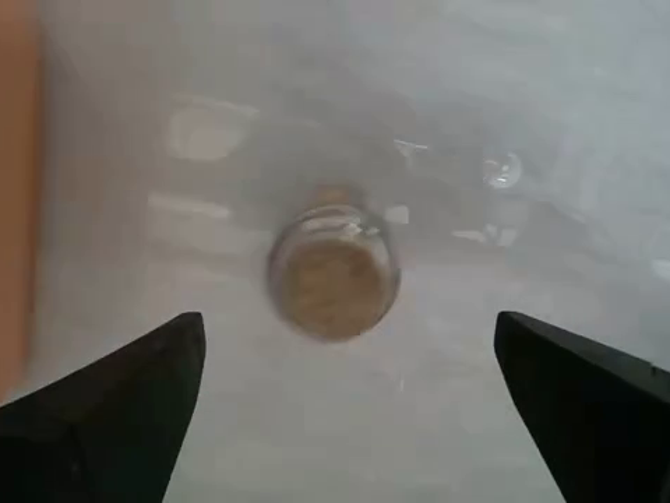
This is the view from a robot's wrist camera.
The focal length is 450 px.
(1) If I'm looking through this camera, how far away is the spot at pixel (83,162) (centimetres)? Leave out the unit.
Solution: 17.9
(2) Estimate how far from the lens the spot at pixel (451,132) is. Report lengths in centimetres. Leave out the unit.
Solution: 17.3
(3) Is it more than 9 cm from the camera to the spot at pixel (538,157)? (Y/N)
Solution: Y
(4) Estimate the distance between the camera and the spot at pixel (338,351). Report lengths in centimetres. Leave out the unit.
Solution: 20.1
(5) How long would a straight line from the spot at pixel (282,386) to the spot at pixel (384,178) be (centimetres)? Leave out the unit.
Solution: 10.4
